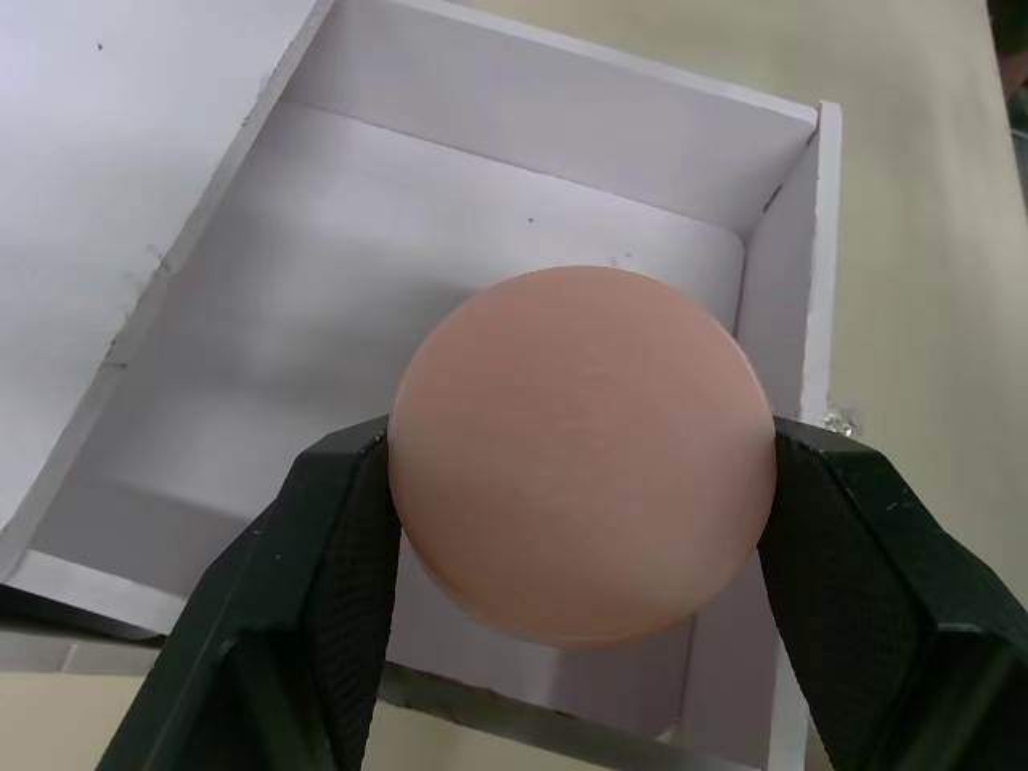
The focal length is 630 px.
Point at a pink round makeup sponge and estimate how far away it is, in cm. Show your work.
Location: (583, 429)
Edge pixels: (496, 287), (666, 626)
Size in pixels = √((666 - 496)² + (626 - 287)²) = 379 px
Real size ≈ 5.3 cm
Depth = focal length × real size / size in pixels = 630 × 5.3 / 379 = 8.8 cm
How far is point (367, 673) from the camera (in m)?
0.079
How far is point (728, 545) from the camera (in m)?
0.084
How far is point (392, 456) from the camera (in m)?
0.089
